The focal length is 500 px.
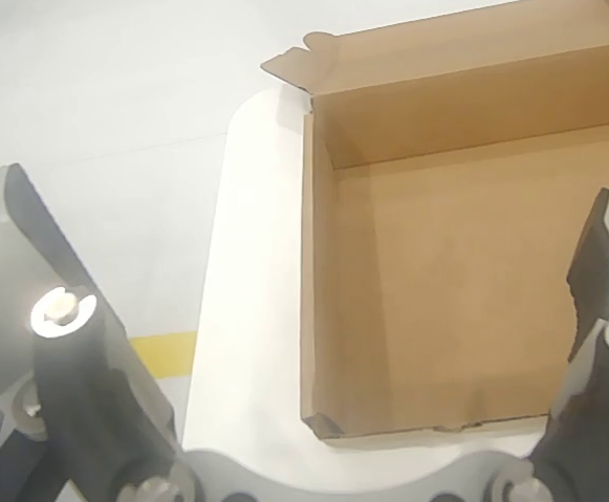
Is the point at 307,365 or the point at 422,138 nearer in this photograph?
the point at 307,365

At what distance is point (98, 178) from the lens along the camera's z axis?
1604mm

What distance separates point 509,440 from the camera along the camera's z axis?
0.28m

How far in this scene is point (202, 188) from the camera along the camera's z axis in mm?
1465

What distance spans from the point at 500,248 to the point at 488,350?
71 millimetres

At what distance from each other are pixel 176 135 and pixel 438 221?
54.97 inches

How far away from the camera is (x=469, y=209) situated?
1.172ft

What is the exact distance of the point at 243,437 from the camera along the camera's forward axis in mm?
321

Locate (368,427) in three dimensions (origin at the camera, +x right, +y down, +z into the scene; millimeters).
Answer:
(37, 100, 303)

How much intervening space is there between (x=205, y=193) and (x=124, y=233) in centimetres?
25.1

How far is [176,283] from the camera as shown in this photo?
4.328 ft

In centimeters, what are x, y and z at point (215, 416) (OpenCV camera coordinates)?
(-5.4, 10.1, 33.3)

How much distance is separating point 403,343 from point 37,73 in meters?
2.24

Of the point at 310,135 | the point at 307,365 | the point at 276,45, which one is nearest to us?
the point at 307,365

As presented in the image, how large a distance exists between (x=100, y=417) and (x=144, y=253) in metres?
1.37

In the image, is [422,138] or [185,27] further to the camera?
[185,27]

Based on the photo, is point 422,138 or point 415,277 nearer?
point 415,277

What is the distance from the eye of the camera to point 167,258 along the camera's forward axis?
1369 millimetres

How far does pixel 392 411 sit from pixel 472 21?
438 mm

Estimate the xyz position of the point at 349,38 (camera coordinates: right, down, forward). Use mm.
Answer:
(54, -261, 588)

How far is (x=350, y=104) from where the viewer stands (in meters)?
0.37

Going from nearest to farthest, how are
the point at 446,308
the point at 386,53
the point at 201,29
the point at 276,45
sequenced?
the point at 446,308
the point at 386,53
the point at 276,45
the point at 201,29

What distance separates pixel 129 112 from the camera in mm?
1744
